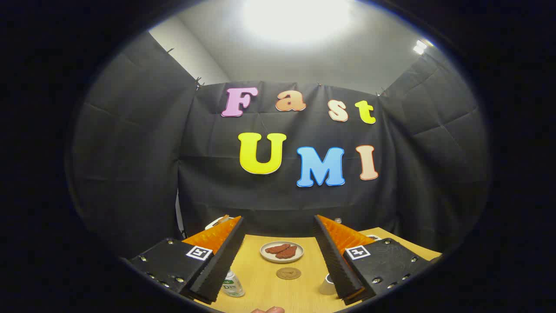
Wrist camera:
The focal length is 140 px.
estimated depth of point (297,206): 32 inches
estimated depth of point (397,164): 32 inches
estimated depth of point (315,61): 50 inches
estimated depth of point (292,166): 34 inches
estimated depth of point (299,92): 37 inches
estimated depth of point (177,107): 28 inches
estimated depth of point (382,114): 37 inches
